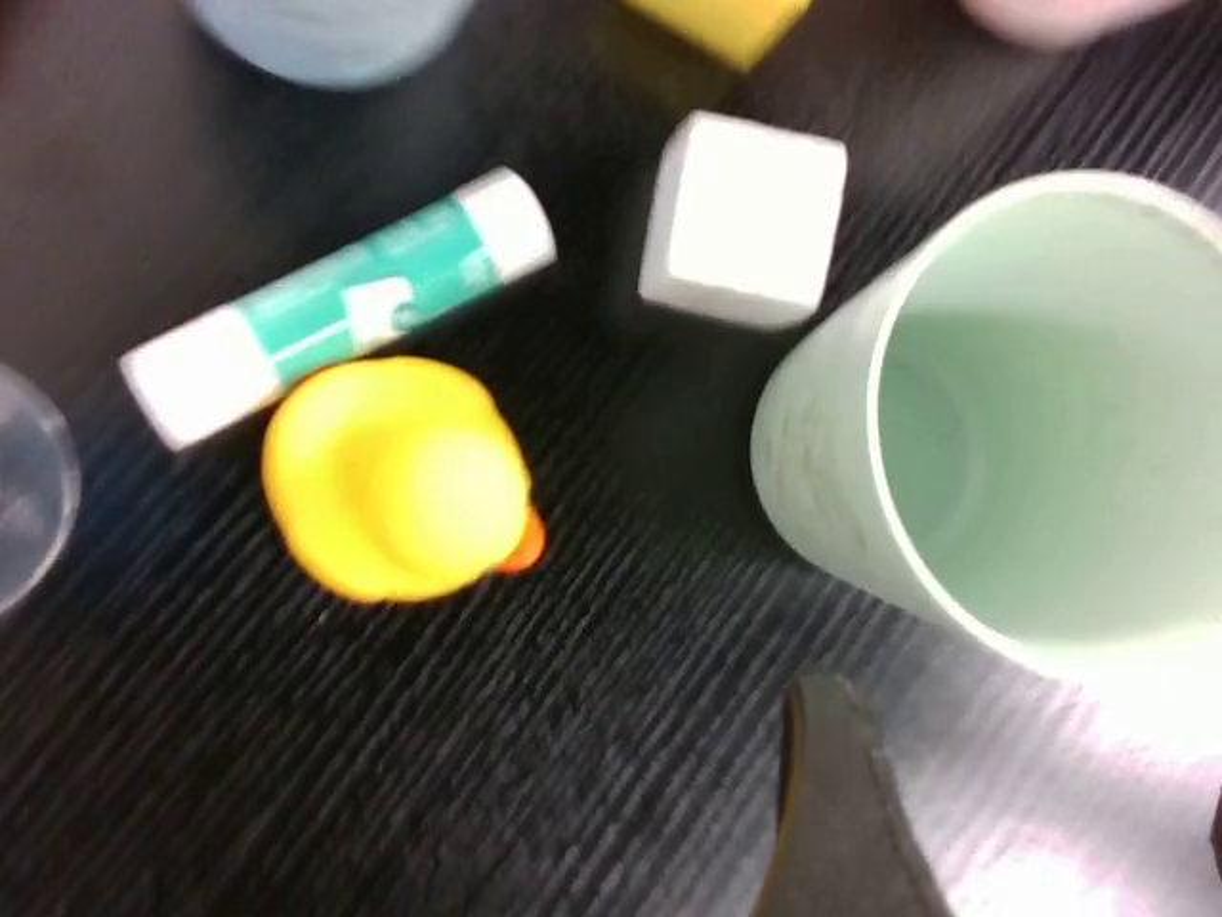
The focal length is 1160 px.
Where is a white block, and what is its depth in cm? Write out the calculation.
Location: (745, 214)
Edges: (720, 319), (764, 127)
Size in pixels = sqrt((764 - 720)^2 + (319 - 127)^2) = 197 px
Actual size ≈ 4.2 cm
Distance from the camera = focal length * actual size / size in pixels = 1160 * 4.2 / 197 = 24.7 cm
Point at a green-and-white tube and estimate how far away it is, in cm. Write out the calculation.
Location: (346, 308)
Edges: (142, 408), (541, 208)
Size in pixels = sqrt((541 - 142)^2 + (408 - 208)^2) = 446 px
Actual size ≈ 8.6 cm
Distance from the camera = focal length * actual size / size in pixels = 1160 * 8.6 / 446 = 22.4 cm
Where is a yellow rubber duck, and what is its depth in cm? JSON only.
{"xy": [392, 480], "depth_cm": 20.4}
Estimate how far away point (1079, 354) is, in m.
0.216
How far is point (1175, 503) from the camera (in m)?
0.199
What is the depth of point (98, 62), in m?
0.244
